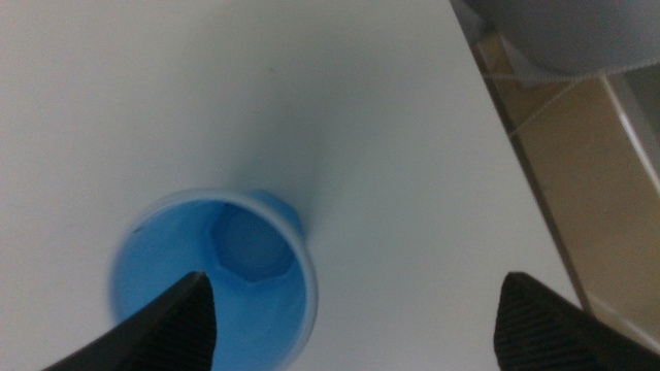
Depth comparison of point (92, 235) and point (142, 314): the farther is point (92, 235).
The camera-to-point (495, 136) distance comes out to 0.220 m.
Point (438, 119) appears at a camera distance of 0.221 m.
